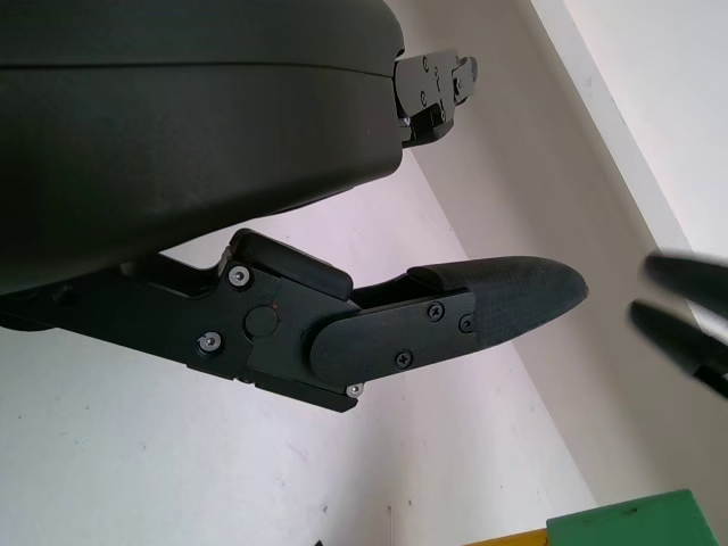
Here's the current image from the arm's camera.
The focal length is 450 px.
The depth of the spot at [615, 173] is 18.9 in.
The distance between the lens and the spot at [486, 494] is 11.7 in.
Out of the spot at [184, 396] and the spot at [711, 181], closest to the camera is the spot at [184, 396].
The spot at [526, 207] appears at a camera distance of 20.4 in.
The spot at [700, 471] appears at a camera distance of 18.4 in.
